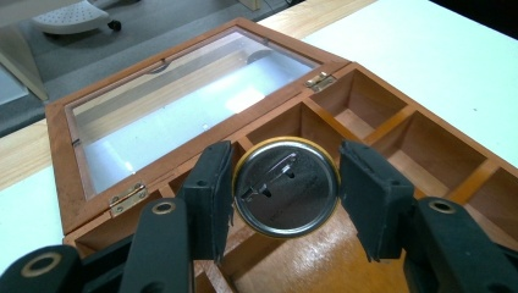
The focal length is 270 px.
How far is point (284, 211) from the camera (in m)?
0.098
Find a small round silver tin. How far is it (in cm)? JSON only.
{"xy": [286, 180], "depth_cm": 9.7}
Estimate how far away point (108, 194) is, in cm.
18.1
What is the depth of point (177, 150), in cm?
19.9
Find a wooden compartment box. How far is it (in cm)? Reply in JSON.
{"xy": [347, 106], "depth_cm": 27.0}
